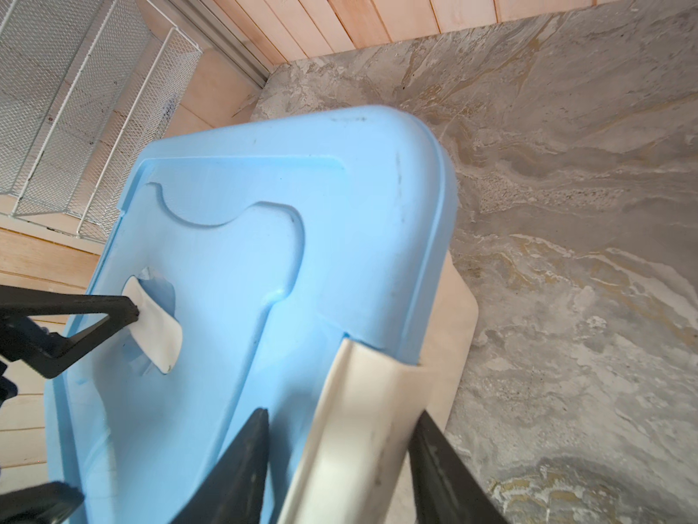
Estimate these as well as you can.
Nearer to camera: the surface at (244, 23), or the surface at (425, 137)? The surface at (425, 137).
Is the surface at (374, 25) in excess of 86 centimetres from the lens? No.
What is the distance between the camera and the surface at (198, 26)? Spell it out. Fifty-one centimetres.
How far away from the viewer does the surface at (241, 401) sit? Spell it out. Eleven centimetres.
